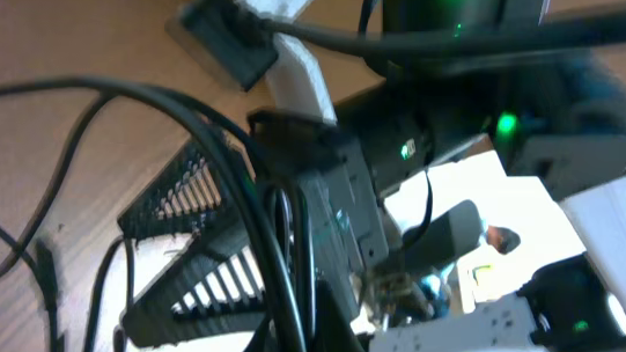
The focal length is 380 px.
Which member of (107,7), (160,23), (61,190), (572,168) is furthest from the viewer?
(160,23)

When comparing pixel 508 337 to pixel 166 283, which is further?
pixel 508 337

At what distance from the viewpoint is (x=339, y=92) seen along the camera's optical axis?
81.0cm

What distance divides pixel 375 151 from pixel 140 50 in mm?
459

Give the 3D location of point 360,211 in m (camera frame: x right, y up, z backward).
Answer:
(0.018, -0.014, -0.146)

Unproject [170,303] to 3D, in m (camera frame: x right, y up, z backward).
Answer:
(-0.048, -0.043, -0.127)

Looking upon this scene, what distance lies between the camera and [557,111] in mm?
181

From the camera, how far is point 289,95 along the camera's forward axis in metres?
0.174

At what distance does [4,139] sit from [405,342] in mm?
453

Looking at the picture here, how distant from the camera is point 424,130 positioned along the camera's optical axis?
19.0cm

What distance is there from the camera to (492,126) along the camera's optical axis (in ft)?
0.680

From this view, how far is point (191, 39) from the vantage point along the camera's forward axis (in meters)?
0.143

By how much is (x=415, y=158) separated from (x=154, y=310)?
0.443 feet

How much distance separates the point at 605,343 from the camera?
12.01 inches

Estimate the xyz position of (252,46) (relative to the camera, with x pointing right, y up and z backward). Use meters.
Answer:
(-0.024, 0.052, -0.150)

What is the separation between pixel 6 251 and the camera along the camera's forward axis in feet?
1.005

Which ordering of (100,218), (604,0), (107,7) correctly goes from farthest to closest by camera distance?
(604,0) → (107,7) → (100,218)

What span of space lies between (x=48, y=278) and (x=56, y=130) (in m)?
0.146

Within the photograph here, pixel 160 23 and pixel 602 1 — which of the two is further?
pixel 602 1

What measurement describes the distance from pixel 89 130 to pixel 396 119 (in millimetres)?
362

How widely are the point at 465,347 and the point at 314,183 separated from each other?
0.343 m

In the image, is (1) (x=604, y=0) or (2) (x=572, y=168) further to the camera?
(1) (x=604, y=0)

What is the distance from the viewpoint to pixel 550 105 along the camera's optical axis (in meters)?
0.184
